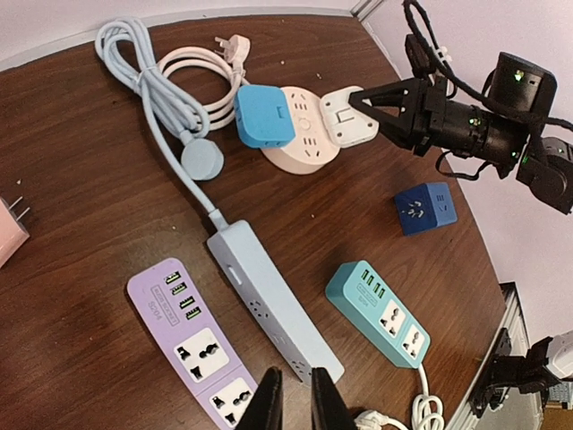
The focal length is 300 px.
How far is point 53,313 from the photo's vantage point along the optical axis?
182 millimetres

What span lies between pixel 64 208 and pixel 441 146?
1.238 ft

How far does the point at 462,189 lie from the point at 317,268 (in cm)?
41.3

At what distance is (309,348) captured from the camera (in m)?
0.243

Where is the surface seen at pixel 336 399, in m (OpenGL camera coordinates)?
(0.011, -0.047, -0.071)

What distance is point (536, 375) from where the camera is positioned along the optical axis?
0.347 meters

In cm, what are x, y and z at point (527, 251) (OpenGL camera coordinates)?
(50.1, -5.9, -51.3)

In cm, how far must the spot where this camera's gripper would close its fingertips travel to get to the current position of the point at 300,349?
15.7

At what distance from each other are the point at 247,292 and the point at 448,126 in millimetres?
259

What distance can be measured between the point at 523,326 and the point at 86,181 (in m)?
0.895

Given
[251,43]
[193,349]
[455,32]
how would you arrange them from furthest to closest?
[455,32] → [251,43] → [193,349]

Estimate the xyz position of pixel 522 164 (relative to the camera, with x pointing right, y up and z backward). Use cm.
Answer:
(23.7, 6.2, -24.8)

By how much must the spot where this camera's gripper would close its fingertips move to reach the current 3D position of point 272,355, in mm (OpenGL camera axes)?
(-22, -72, -176)

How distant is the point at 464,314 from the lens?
17.45 inches

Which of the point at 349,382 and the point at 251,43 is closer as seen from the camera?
the point at 349,382

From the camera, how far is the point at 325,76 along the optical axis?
40.4 centimetres

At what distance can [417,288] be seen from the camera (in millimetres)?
394

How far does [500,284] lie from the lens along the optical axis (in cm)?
59.5

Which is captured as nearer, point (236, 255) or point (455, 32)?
point (236, 255)

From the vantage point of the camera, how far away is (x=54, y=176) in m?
0.205

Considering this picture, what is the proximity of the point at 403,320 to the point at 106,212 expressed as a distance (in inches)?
12.91

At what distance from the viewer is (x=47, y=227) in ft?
0.637

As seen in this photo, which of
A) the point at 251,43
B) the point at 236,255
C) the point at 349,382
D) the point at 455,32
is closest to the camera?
the point at 236,255

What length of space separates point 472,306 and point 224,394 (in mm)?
451

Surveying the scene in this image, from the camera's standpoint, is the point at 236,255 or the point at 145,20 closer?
the point at 236,255

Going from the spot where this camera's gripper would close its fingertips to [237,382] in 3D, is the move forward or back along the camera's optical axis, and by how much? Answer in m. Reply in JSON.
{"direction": "forward", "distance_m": 0.125}

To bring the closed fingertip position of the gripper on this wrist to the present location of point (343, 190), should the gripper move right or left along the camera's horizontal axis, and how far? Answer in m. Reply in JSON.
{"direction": "right", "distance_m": 0.059}
